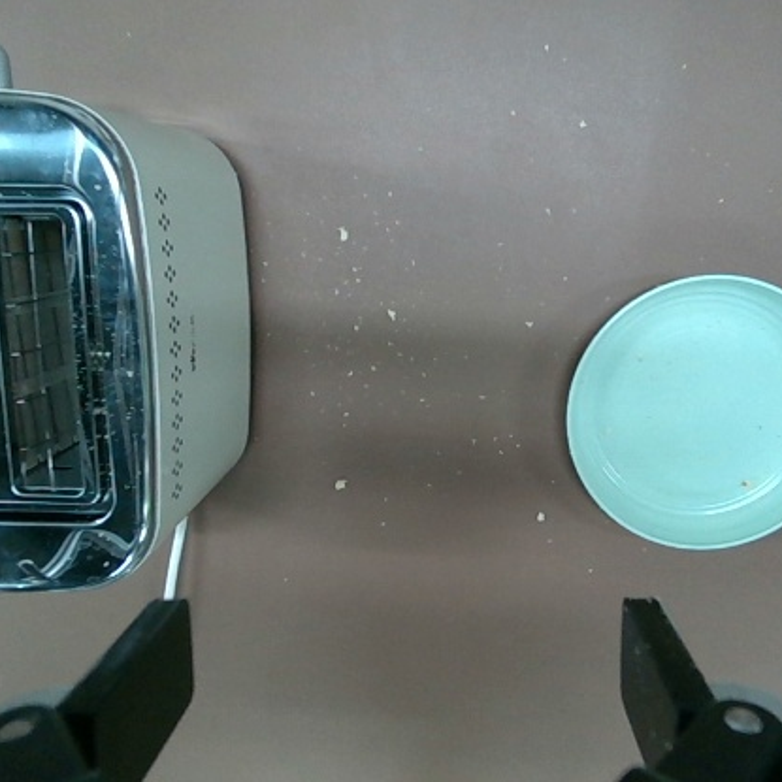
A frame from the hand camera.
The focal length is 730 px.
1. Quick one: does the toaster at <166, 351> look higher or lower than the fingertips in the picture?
higher
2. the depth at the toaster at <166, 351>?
37.1 centimetres
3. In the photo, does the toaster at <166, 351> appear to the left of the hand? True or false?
true
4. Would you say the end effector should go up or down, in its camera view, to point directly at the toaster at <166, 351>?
up
